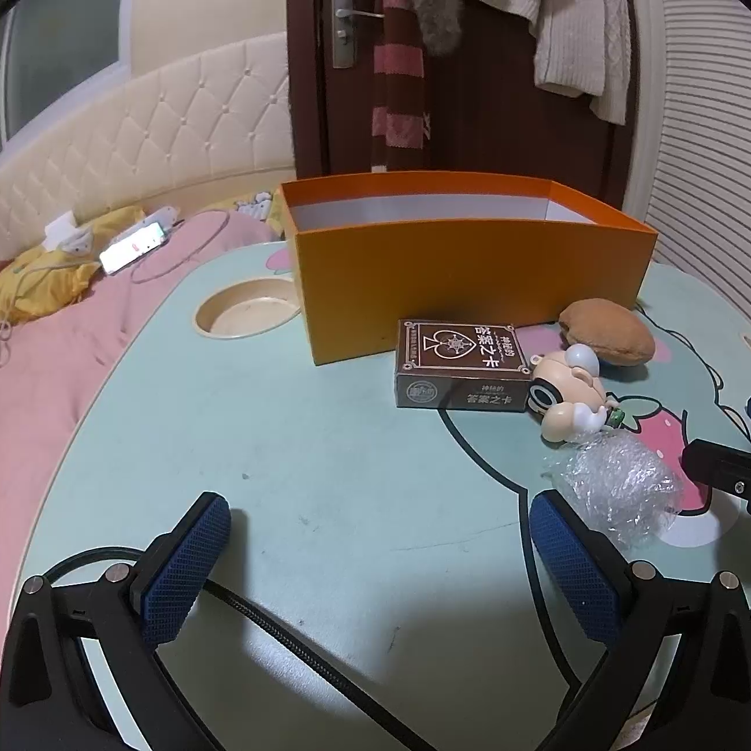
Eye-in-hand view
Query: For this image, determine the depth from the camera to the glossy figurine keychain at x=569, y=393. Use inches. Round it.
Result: 5 inches
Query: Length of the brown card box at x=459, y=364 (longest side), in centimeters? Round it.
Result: 5 centimeters
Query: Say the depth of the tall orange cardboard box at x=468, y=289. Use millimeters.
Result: 161 millimeters
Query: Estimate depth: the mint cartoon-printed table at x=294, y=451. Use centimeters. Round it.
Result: 13 centimeters
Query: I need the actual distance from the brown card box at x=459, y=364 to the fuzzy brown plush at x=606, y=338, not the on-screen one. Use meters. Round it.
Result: 0.08 meters
